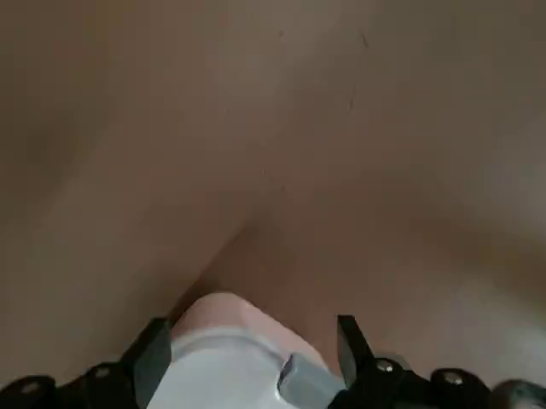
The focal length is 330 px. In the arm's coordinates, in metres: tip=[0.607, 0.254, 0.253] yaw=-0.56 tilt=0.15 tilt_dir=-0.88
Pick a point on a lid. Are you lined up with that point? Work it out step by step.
Lid: at (226, 368)
Going straight down, the gripper lands at: (239, 219)
Offset right in the image ≈ -0.017 m
Offset up in the image ≈ -0.087 m
Image right, in the arm's axes = (cos(yaw), sin(yaw)) = (cos(-0.56), sin(-0.56)) = (0.847, -0.531)
Image up, in the arm's axes = (-sin(yaw), cos(yaw)) = (0.531, 0.847)
Move = offset right × image right + offset up × image up = -0.017 × (0.847, -0.531) + (-0.087) × (0.531, 0.847) = (-0.061, -0.065) m
New position = tip + move = (0.607, 0.254) + (-0.061, -0.065) = (0.546, 0.189) m
Length of the move = √((-0.061)² + (-0.065)²) = 0.089 m
Lined up (within 0.02 m)? 0.089 ≥ 0.02, so no
